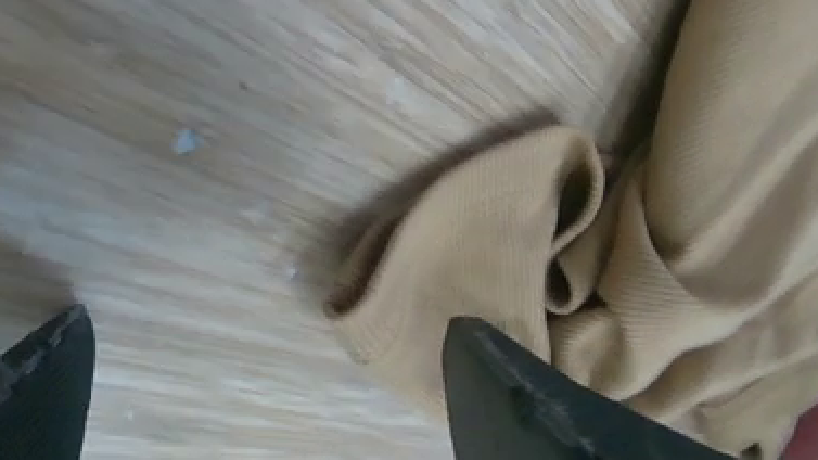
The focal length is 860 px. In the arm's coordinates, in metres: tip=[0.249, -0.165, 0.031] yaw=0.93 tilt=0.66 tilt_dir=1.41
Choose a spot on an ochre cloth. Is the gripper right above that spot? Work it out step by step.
Ochre cloth: pixel (784, 248)
Spot straight below the gripper: (211, 266)
Error right in the image ≈ 0.137 m
Error up in the image ≈ -0.024 m, ignoring height (the point only appears above the landing spot because of the viewpoint)
Image right, in the arm's axes = (cos(yaw), sin(yaw)) = (cos(0.93), sin(0.93)) = (0.598, 0.802)
Image up, in the arm's axes = (-sin(yaw), cos(yaw)) = (-0.802, 0.598)
Move = error right × image right + error up × image up = 0.137 × (0.598, 0.802) + (-0.024) × (-0.802, 0.598) = (0.101, 0.096) m
New position = tip + move = (0.249, -0.165) + (0.101, 0.096) = (0.350, -0.069) m
Distance to move = √(0.101² + 0.096²) = 0.139 m
Lined up (within 0.02 m)? 0.139 ≥ 0.02, so no
